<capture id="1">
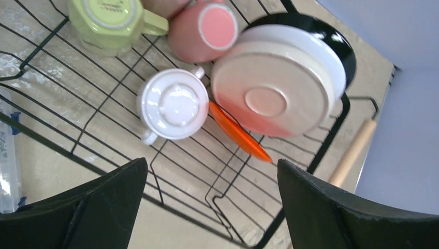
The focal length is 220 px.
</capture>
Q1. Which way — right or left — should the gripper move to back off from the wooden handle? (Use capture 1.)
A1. left

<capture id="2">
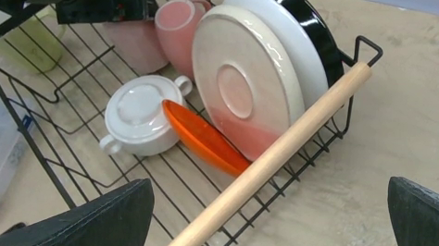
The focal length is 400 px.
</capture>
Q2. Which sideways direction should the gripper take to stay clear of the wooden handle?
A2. left

